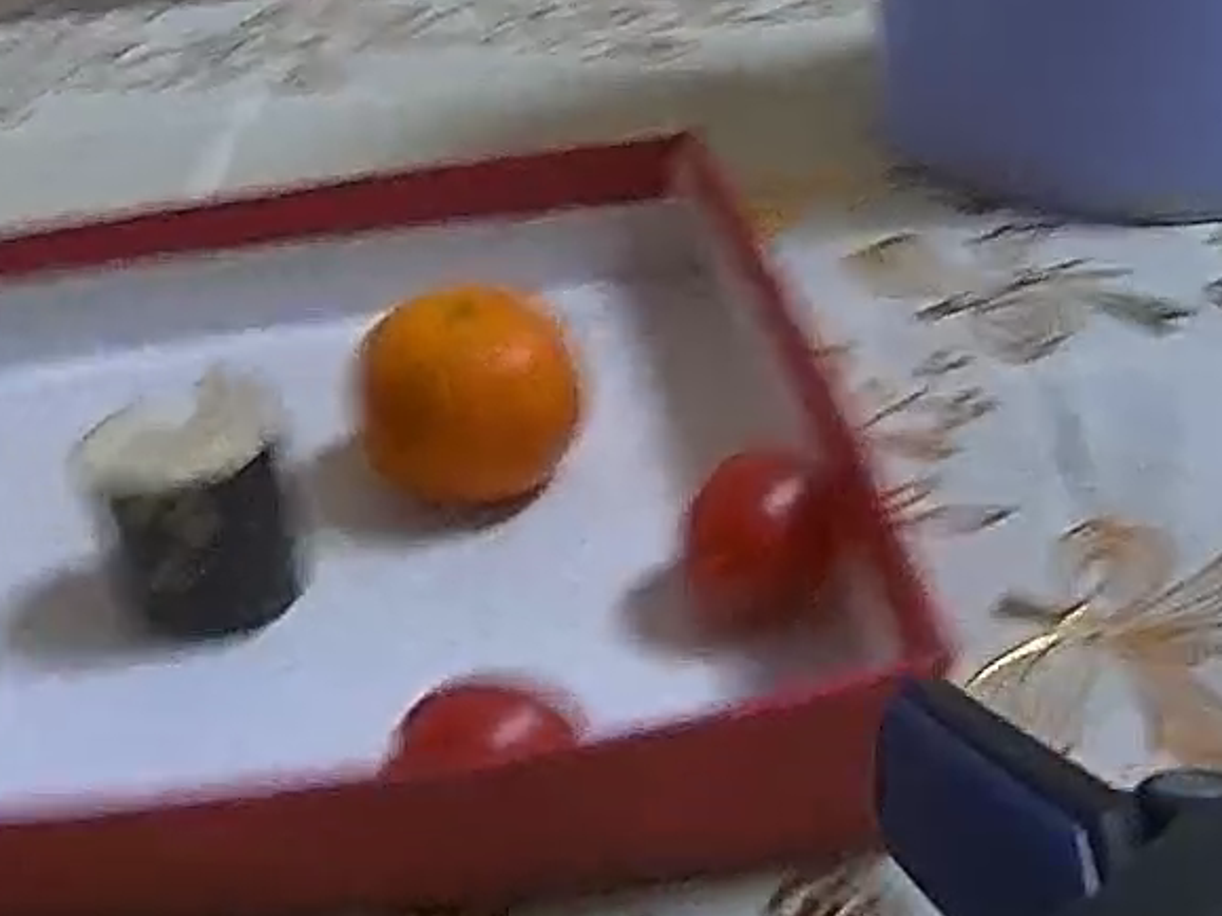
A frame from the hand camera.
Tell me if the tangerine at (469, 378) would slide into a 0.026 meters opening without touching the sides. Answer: no
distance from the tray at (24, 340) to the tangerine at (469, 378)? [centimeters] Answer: 13.8 centimeters
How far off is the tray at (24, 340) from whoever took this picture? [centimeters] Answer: 36.9 centimeters
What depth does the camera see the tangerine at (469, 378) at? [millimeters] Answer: 276 millimeters
